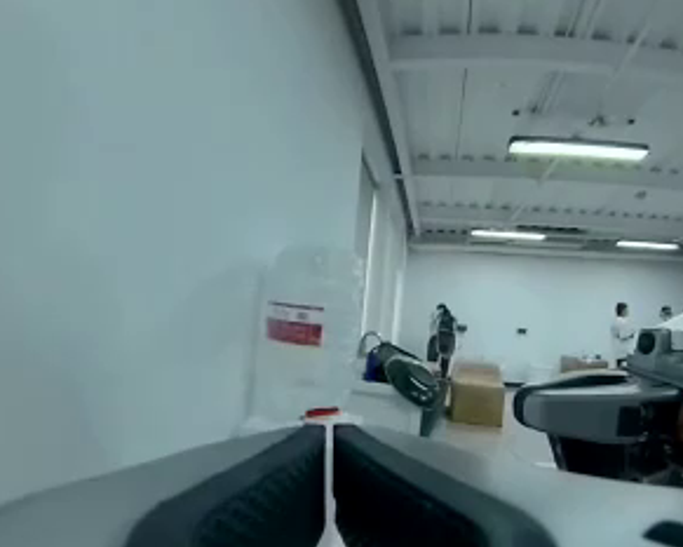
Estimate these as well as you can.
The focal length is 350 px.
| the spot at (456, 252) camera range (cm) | 537.8 |
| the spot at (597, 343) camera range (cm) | 479.4 |
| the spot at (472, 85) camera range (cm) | 244.9 |
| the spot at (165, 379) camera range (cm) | 66.9 |
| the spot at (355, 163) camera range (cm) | 223.5 |
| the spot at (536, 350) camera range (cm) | 505.8 |
